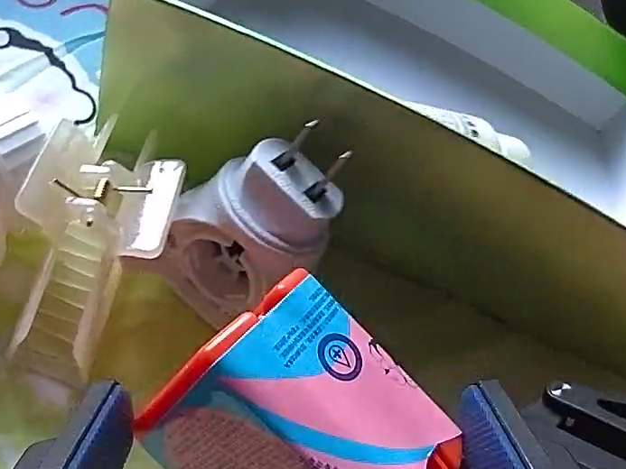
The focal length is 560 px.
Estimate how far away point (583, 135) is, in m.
0.339
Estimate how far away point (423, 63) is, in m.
0.314
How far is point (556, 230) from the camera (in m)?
0.176
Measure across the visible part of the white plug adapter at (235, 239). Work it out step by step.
Physical size: about 6.9 cm
Endpoints: (173, 285), (348, 157)
Size in pixels = sqrt((348 - 173)^2 + (285 - 157)^2) = 217 px
